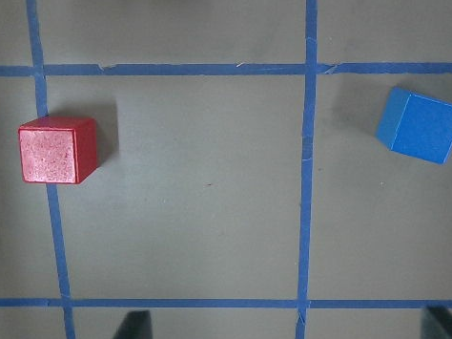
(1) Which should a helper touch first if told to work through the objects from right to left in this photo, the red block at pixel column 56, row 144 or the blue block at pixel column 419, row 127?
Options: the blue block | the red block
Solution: the blue block
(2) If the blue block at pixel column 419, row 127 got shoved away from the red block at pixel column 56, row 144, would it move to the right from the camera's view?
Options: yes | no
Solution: yes
